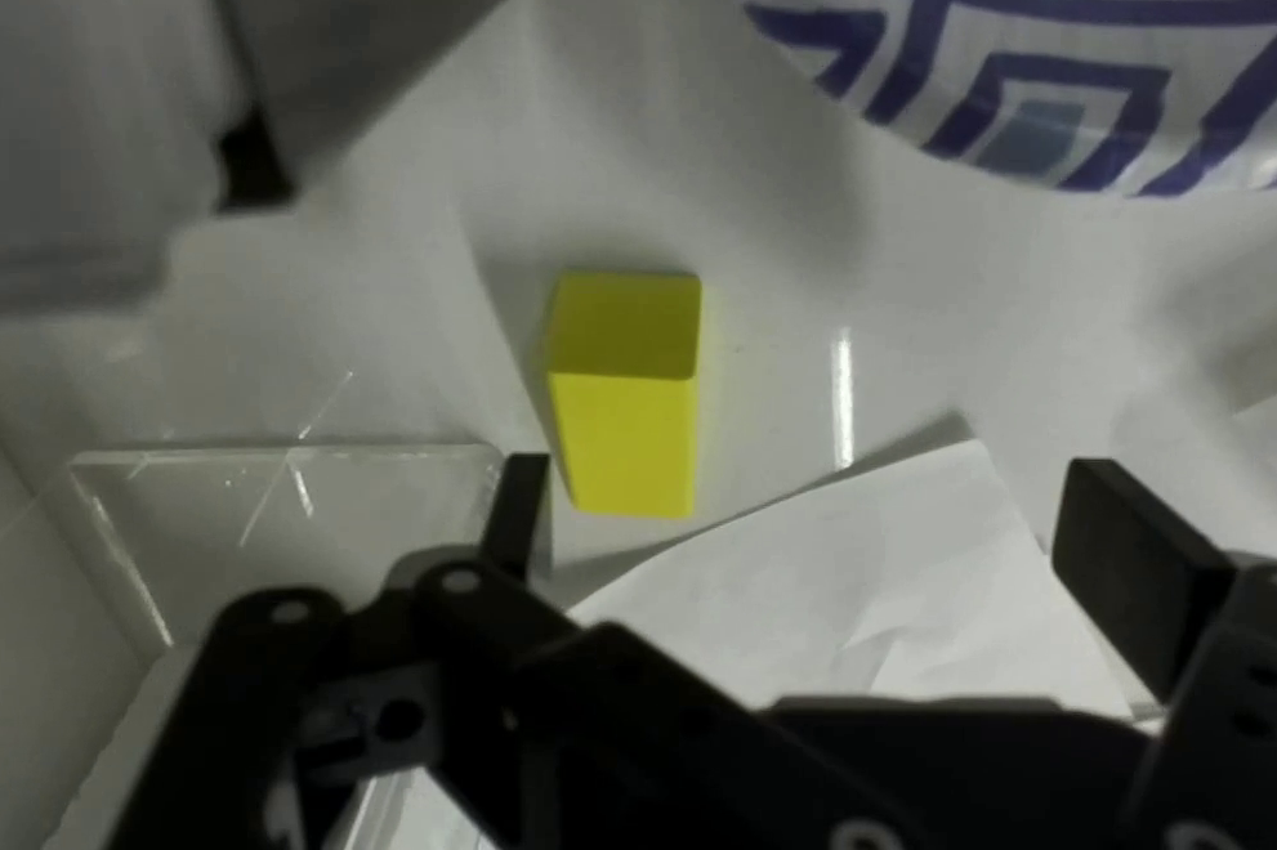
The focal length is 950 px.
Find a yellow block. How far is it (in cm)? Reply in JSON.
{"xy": [632, 401], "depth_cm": 19.0}
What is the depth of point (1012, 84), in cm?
13.4
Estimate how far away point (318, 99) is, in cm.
7.3
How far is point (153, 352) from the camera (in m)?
0.22
